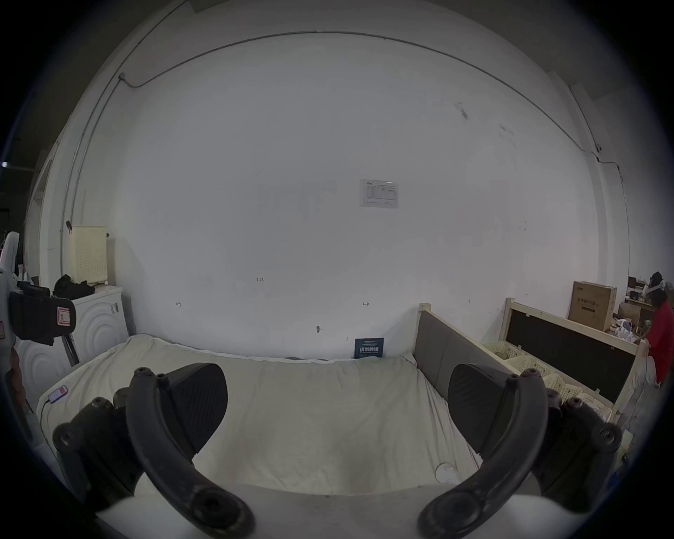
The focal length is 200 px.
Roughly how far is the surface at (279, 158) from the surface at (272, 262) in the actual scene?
615 mm
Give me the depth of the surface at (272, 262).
1079 mm
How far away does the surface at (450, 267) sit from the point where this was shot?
1134 mm
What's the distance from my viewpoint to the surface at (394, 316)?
1140 mm
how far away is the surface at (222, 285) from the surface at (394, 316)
1047 mm
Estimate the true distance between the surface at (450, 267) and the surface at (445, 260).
62 mm
